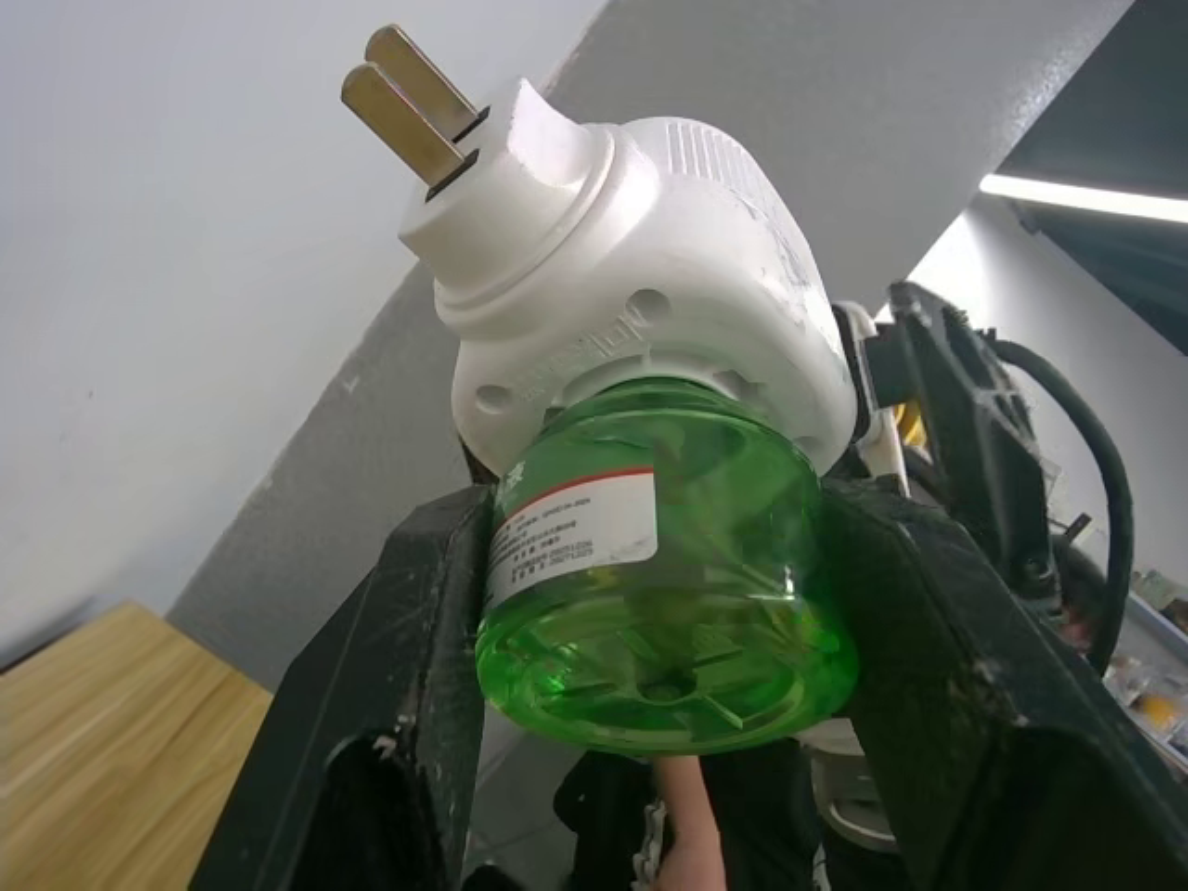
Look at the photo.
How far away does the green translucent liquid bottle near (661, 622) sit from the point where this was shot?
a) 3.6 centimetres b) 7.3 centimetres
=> b
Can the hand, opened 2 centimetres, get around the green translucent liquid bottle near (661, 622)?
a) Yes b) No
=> b
